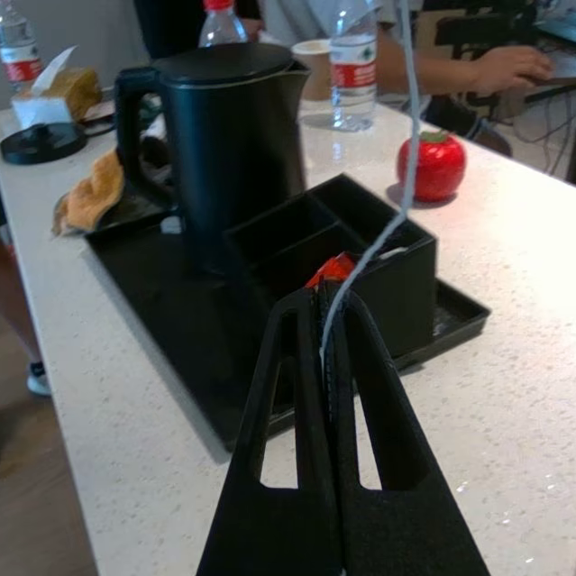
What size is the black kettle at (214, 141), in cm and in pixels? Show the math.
Actual size ≈ 20.6 cm
Edges: (210, 48), (221, 273)
Size in the image = √((221 − 210)² + (273 − 48)²) = 225 px
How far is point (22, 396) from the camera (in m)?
1.730
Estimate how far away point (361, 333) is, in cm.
11.2
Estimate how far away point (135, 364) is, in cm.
49.5
